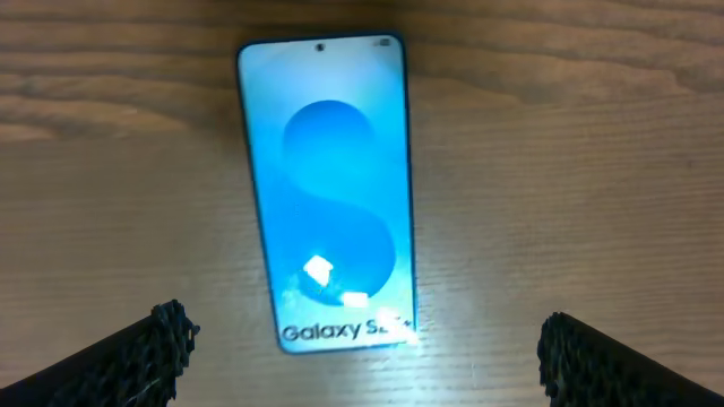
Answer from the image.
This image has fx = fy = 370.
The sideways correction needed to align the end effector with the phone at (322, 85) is 0.018 m left.
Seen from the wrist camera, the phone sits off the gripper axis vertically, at 0.048 m up.
